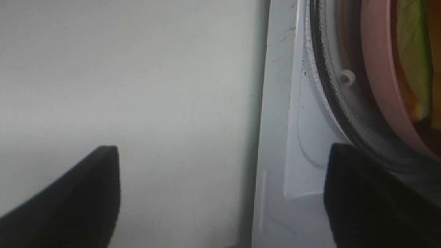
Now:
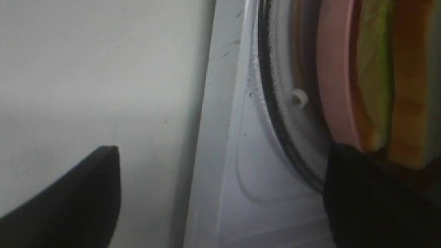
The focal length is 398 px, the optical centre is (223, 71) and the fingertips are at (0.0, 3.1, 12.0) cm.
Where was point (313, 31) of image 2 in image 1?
[356, 19]
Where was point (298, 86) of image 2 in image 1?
[346, 66]
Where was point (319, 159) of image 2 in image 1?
[370, 132]
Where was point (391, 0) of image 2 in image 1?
out of view
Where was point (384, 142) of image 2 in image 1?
[427, 112]
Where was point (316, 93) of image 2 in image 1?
[363, 72]
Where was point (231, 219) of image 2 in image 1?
[296, 180]
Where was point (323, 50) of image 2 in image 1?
[368, 32]
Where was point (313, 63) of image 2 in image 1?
[358, 47]
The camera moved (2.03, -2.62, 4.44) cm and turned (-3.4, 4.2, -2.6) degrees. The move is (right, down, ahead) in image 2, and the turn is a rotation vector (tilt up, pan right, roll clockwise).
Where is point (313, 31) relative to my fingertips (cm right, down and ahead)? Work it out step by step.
Same point in image 1: (356, 19)
Lens distortion: small
Corrected for the turn = (356, 19) rotated by (3.4, -4.2, 2.6) degrees = (328, 2)
Parallax in y = 2 - 31 = -29 px
Pixels from centre = 2 - 71 = -69 px
Depth = (focal length · move down - pixels from centre · move ahead) / parallax = (398 · (-2.62) - (-69) · 4.44) / (-29) = (-1042.76 - (-306.36)) / (-29) = -736.4 / (-29) = 25.4 cm
Right of the camera = (x - centre x) · depth / focal length = (313 - 223) · 25.4 / 398 = 5.7 cm
Down from the camera = (y - centre y) · depth / focal length = (31 - 71) · 25.4 / 398 = -2.6 cm
Offset = (right, down, depth) - fingertips = (5.7, -2.6, 25.4) - (0.0, 3.1, 12.0) = (5.7, -5.7, 13.4) cm
Between the fingers? no
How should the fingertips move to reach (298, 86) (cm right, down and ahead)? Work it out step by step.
Same point in image 1: (346, 66)
Lens distortion: small
Corrected for the turn = (346, 66) rotated by (3.4, -4.2, 2.6) degrees = (316, 48)
Parallax in y = 48 - 86 = -38 px
Pixels from centre = 48 - 71 = -23 px
Depth = (focal length · move down - pixels from centre · move ahead) / parallax = (398 · (-2.62) - (-23) · 4.44) / (-38) = (-1042.76 - (-102.12)) / (-38) = -940.64 / (-38) = 24.8 cm
Right of the camera = (x - centre x) · depth / focal length = (298 - 223) · 24.8 / 398 = 4.7 cm
Down from the camera = (y - centre y) · depth / focal length = (86 - 71) · 24.8 / 398 = 0.9 cm
Offset = (right, down, depth) - fingertips = (4.7, 0.9, 24.8) - (0.0, 3.1, 12.0) = (4.7, -2.2, 12.8) cm
Between the fingers? no
